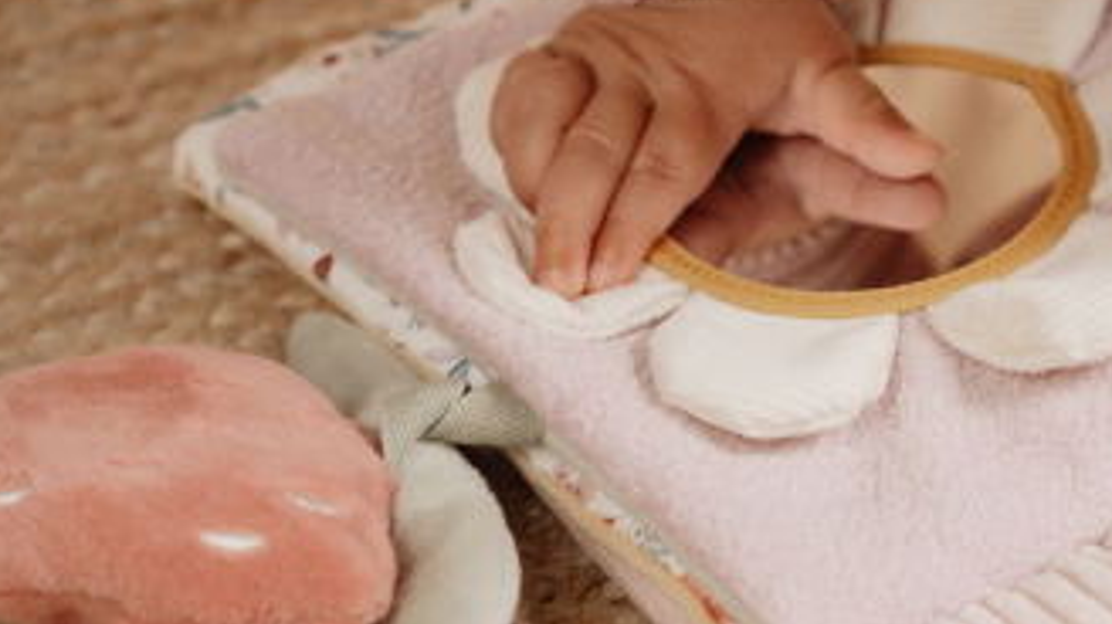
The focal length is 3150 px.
the yellow ring depth (from camera): 587mm
depth to the point at (x=279, y=401): 564mm
the yellow ring at (x=954, y=279)–the point at (x=757, y=39) distance: 76mm
the white felt flower depth value: 572mm
the point at (x=1062, y=466) or the point at (x=272, y=256) nearer camera: The point at (x=1062, y=466)
estimated 3D distance, the white felt flower at (x=998, y=300) to the point at (x=1062, y=466): 37mm
sensor-to-point at (x=757, y=39) distance: 636mm
the point at (x=272, y=256) to the point at (x=279, y=401) dist: 86mm
